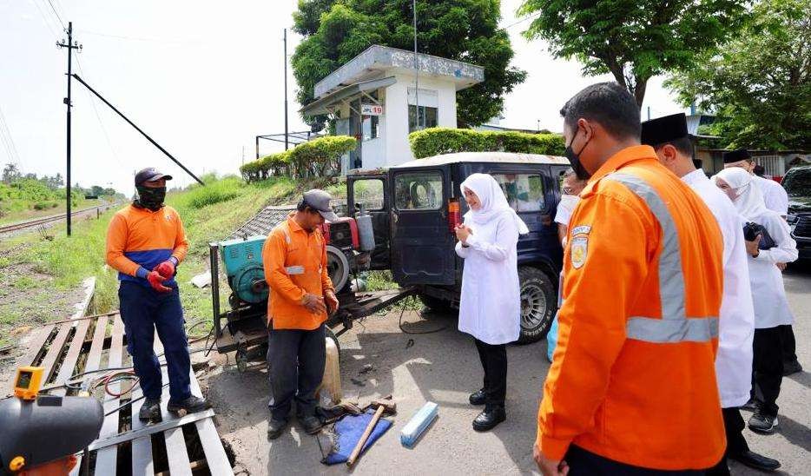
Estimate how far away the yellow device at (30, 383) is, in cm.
174.7
